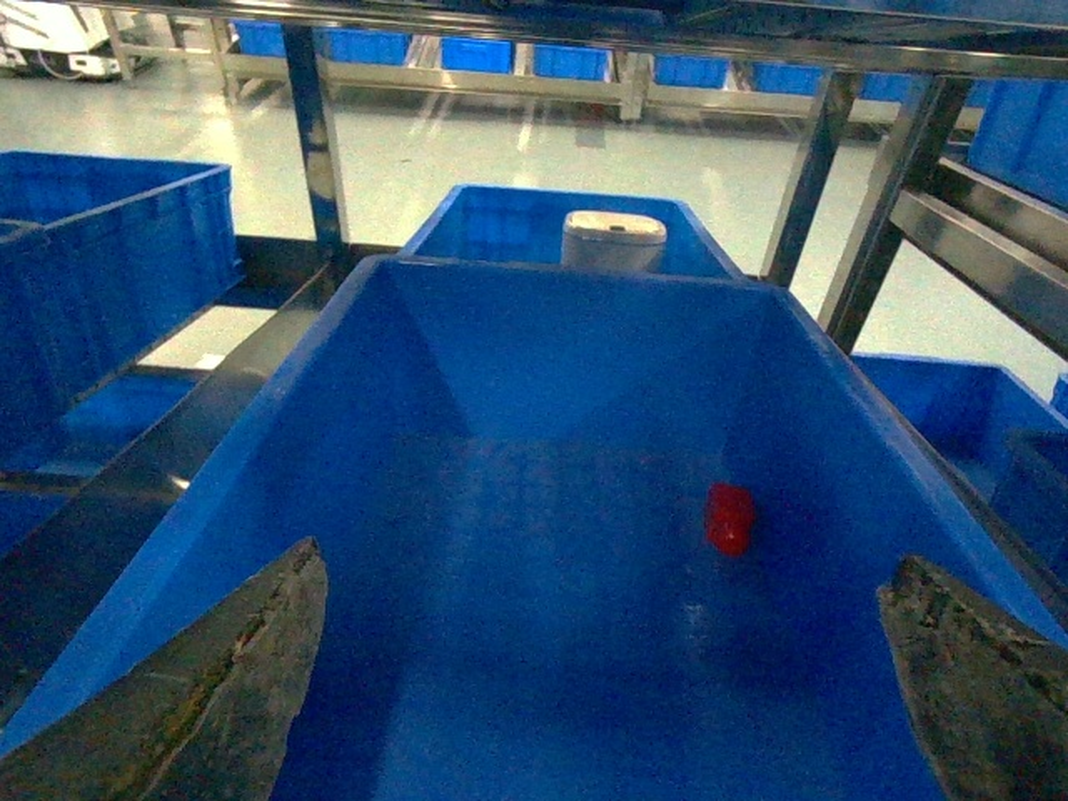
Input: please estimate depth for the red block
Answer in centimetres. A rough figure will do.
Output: 52
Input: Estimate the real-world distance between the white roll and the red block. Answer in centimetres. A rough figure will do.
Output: 43
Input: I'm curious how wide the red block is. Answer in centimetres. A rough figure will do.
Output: 4
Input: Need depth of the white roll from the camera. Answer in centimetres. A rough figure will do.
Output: 83
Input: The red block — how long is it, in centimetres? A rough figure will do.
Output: 6
